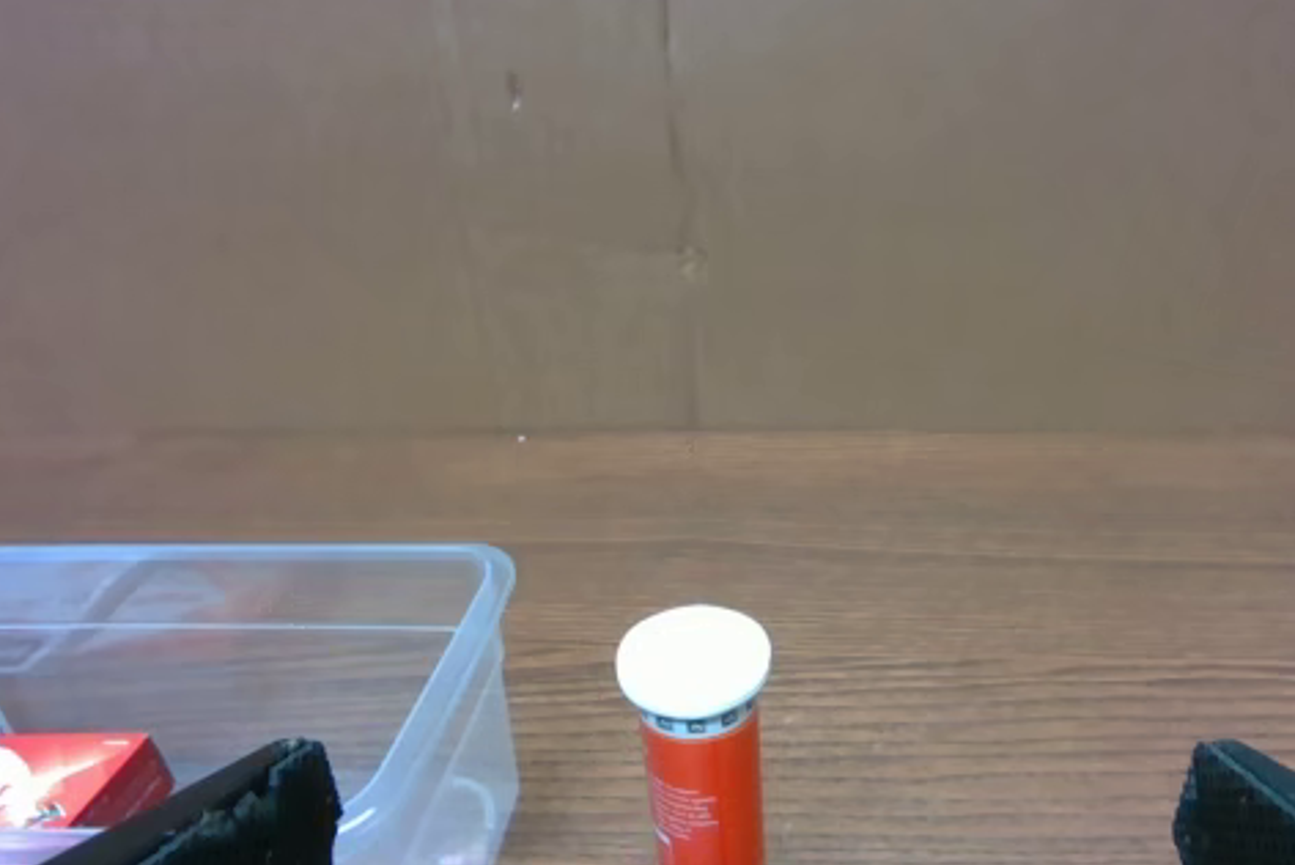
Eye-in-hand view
The white cap at column 692, row 657 is roughly 33 millimeters across.
